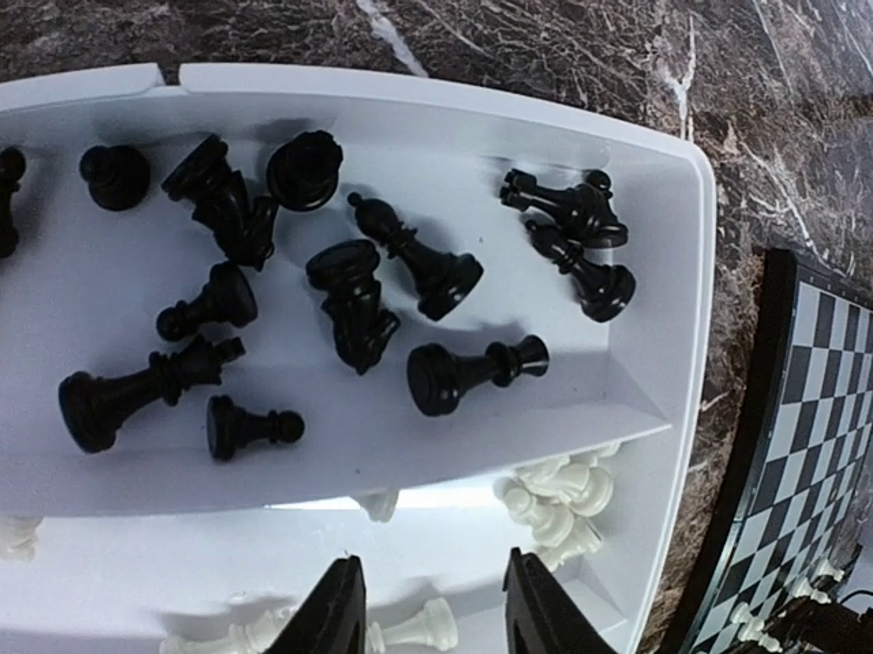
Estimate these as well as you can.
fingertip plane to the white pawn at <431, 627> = 1.8 centimeters
